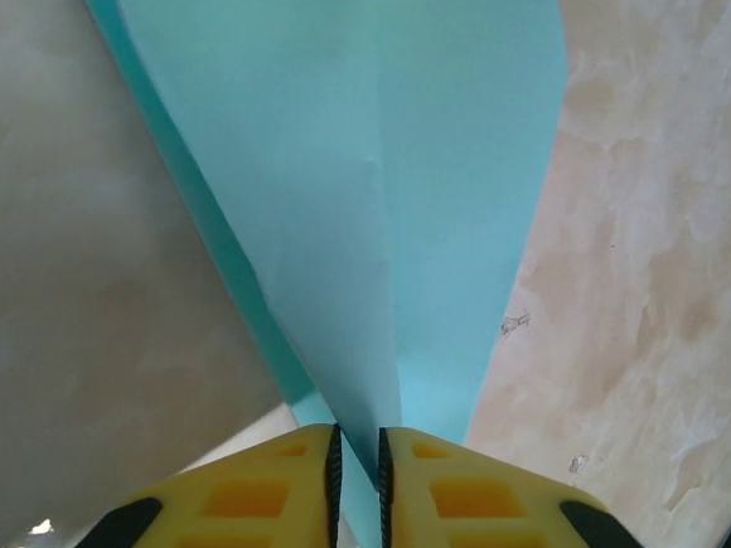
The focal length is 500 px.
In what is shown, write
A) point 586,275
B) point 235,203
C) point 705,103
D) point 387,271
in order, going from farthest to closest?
1. point 705,103
2. point 586,275
3. point 387,271
4. point 235,203

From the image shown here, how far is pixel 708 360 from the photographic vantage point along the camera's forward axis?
22.1 cm

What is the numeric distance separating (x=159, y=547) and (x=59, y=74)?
68 mm

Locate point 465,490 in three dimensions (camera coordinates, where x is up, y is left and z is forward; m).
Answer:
(-0.031, -0.014, 0.072)

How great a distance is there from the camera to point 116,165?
8.0cm

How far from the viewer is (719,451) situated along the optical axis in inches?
9.75

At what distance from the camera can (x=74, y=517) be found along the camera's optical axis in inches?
3.43

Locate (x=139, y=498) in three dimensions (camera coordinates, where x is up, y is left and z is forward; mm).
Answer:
(-29, 30, 64)

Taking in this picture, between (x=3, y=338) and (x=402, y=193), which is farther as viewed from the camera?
(x=402, y=193)

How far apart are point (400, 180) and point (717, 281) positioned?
177 mm

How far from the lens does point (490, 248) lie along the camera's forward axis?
128 mm

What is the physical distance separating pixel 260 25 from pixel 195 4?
0.037 ft

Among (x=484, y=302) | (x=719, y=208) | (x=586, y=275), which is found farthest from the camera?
(x=719, y=208)

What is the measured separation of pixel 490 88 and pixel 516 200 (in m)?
0.030

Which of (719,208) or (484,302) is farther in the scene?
(719,208)

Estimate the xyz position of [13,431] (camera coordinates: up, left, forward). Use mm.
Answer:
(-26, 57, 79)

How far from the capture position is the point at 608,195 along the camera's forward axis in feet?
0.512

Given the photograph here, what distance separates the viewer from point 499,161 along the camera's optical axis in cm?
12.4

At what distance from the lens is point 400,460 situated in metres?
0.075

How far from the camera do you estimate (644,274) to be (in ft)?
0.582

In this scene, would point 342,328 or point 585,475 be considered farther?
point 585,475

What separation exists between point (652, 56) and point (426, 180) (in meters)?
0.100
